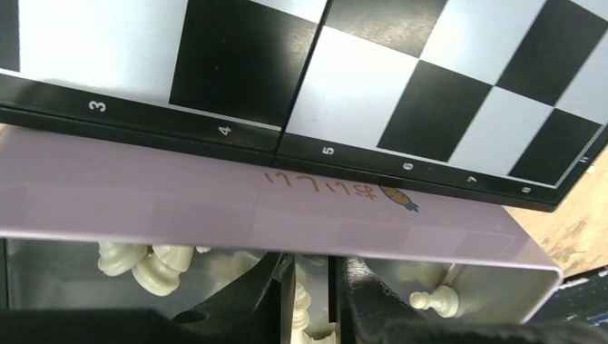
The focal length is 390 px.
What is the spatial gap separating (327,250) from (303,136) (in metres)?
0.04

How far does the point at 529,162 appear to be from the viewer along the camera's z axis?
150 mm

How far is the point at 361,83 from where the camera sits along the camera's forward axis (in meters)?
0.11

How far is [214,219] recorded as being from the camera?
3.84 inches

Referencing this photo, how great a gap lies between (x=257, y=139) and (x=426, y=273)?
12.7cm

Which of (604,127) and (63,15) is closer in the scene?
(63,15)

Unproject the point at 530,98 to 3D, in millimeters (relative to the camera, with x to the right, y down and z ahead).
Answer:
(80, -26, 131)

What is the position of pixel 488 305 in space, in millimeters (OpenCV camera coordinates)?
(87, 63, 175)

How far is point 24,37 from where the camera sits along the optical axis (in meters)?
0.09

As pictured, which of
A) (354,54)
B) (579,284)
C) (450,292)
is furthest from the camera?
(579,284)

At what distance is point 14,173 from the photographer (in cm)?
9.1

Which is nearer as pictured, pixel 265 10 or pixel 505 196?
pixel 265 10

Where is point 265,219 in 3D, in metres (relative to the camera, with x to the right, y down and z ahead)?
(-0.010, 0.012, 0.104)

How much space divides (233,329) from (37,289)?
0.12 m

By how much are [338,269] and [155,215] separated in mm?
48

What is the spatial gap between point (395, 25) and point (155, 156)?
0.07 metres

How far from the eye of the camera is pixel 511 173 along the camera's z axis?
15.2 centimetres

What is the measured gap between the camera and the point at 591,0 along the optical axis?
4.49 inches

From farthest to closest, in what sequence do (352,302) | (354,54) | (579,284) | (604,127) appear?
(579,284)
(604,127)
(354,54)
(352,302)

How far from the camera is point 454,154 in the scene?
139 mm

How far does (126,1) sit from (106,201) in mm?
45

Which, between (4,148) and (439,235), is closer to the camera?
(4,148)

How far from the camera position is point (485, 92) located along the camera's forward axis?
12.6 cm
